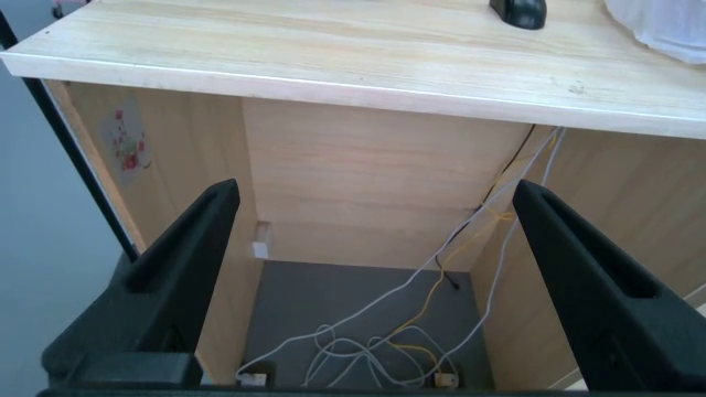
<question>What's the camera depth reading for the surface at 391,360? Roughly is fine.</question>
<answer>109 cm.</answer>
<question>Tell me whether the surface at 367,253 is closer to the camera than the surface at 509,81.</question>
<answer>No.</answer>
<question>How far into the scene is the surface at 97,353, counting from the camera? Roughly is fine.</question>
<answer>7 cm.</answer>
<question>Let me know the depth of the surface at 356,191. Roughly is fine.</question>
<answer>103 cm.</answer>
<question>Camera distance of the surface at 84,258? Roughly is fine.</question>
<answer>109 cm.</answer>
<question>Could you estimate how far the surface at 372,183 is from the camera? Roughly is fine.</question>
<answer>101 cm.</answer>
